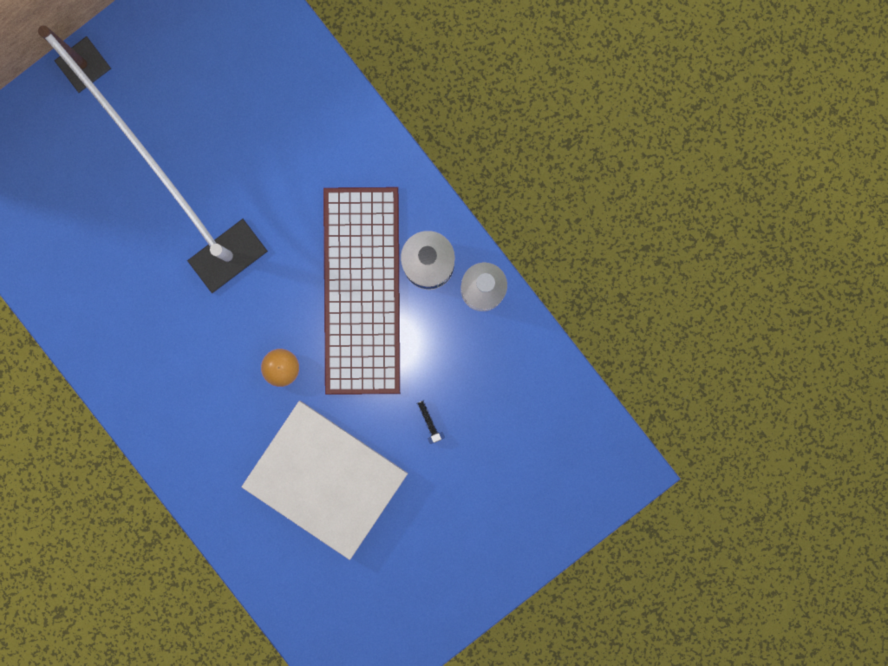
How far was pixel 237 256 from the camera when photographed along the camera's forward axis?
395.7 cm

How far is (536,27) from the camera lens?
462.3 cm

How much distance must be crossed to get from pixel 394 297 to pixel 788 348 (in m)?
1.022

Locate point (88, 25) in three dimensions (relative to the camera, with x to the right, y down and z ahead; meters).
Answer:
(-0.617, -0.534, 3.980)

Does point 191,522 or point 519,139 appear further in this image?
point 519,139

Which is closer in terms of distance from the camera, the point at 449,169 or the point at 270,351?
the point at 270,351

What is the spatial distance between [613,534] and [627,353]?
36.5 centimetres

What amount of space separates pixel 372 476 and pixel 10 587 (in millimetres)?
1043

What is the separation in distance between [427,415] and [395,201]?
0.374 meters

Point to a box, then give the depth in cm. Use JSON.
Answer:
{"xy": [324, 479], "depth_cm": 392.6}

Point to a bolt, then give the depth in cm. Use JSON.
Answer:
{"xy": [430, 424], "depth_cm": 394.9}

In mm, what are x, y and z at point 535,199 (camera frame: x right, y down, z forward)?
(184, -268, 4617)

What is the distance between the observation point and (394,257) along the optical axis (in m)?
3.958

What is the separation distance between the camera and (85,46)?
3.964 metres

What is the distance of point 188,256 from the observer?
3973 millimetres

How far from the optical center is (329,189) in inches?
155.93

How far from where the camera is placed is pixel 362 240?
3.959 metres

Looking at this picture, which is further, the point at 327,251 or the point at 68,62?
the point at 327,251

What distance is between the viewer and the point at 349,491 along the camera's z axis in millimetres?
3926
